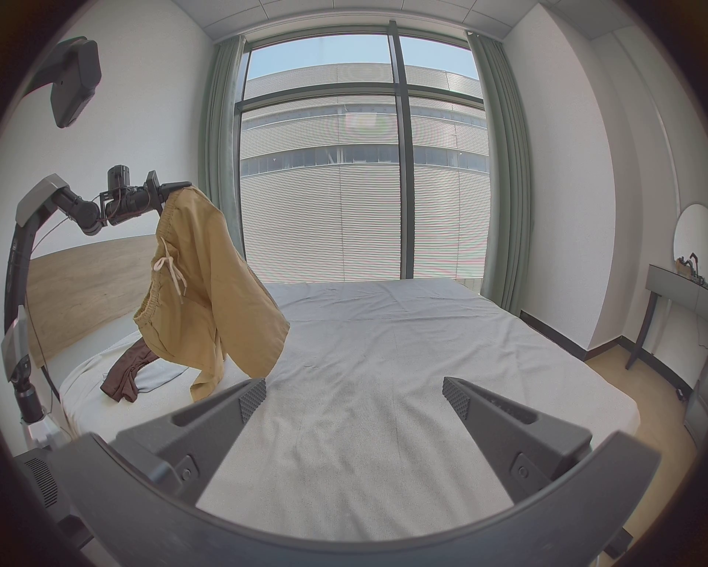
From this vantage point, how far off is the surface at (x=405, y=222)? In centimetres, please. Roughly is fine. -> 142 centimeters
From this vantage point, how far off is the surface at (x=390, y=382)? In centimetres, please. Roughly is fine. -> 46 centimeters
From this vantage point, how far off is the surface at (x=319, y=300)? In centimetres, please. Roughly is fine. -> 108 centimeters
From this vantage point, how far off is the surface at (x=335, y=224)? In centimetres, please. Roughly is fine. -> 153 centimeters
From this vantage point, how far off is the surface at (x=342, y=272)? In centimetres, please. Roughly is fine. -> 162 centimeters
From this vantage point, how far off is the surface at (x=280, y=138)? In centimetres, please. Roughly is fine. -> 135 centimeters
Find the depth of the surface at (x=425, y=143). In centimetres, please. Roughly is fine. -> 126 centimeters
